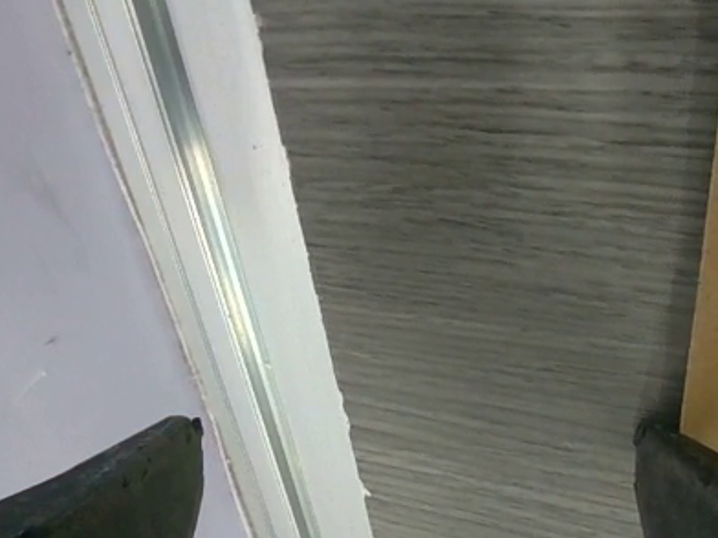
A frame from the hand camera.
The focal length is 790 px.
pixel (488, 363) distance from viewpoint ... 15.1 centimetres
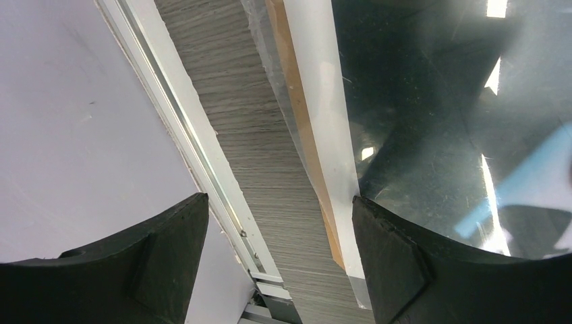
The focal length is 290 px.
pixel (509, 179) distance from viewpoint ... 11.4 centimetres
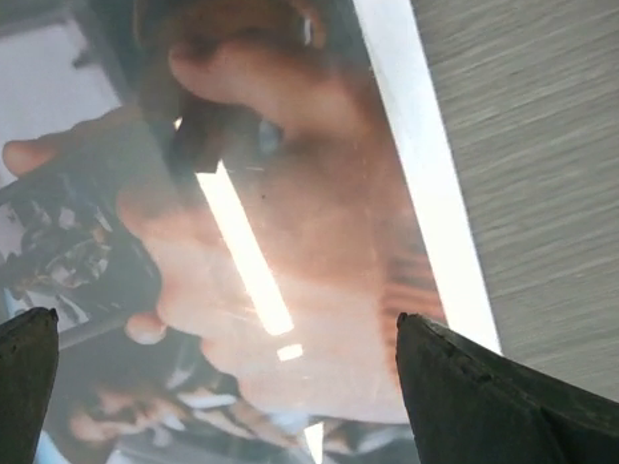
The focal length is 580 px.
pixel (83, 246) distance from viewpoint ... 21.8 centimetres
